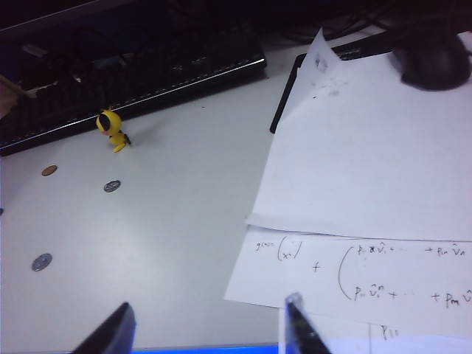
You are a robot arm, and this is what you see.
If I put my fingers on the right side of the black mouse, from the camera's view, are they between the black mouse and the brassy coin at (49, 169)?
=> no
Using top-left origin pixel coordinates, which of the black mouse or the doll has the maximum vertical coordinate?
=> the doll
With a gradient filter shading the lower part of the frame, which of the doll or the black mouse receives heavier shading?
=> the doll
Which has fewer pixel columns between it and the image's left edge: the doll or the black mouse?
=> the doll
